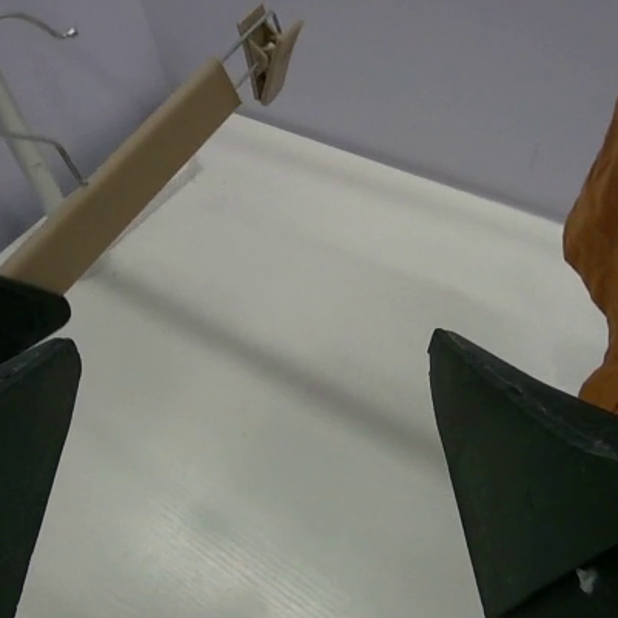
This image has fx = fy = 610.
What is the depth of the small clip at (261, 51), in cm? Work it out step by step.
Real size ~ 4.0 cm
Opposite edges: (251, 84), (274, 12)
Size in the image = sqrt((274 - 251)**2 + (84 - 12)**2) = 76 px
Depth = focal length * real size / size in the image = 610 * 4.0 / 76 = 32.1 cm
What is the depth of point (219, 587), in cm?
43.6
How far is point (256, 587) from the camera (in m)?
0.433
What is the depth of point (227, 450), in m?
0.507
